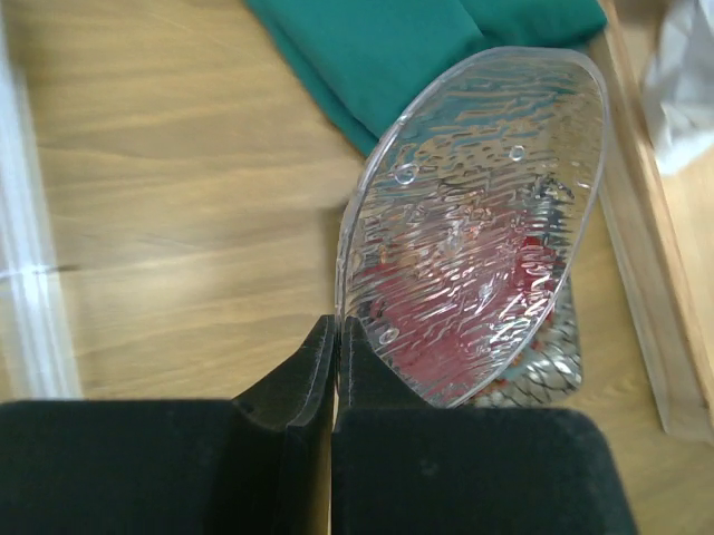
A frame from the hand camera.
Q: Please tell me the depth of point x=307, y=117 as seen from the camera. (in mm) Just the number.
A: 335
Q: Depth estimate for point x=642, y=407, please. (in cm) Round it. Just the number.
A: 42
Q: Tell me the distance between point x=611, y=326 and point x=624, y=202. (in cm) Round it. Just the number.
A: 12
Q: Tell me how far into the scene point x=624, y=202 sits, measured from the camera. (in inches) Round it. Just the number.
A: 15
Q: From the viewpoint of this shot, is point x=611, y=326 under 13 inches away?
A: no
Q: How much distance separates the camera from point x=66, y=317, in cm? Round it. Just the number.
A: 29
